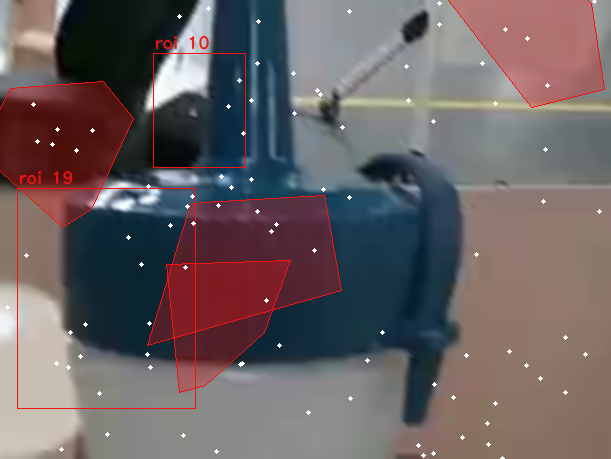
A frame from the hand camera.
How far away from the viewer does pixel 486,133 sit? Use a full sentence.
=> Measured from the camera, pixel 486,133 is 3153mm away.
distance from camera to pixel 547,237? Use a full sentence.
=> The z-distance from the camera to pixel 547,237 is 763mm.
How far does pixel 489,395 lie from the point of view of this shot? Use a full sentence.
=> The camera is separated from pixel 489,395 by 553mm.
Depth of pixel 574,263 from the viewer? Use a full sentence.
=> Measured from the camera, pixel 574,263 is 733mm away.
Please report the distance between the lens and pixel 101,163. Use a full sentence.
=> Along the camera's viewing axis, pixel 101,163 is 1138mm out.
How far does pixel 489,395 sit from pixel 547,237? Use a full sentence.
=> distance from pixel 547,237 to pixel 489,395 is roughly 249mm
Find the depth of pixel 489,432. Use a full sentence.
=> The distance from the camera to pixel 489,432 comes out to 521mm.
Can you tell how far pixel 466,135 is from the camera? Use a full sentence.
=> From the look of it, pixel 466,135 is 3098mm from the camera.
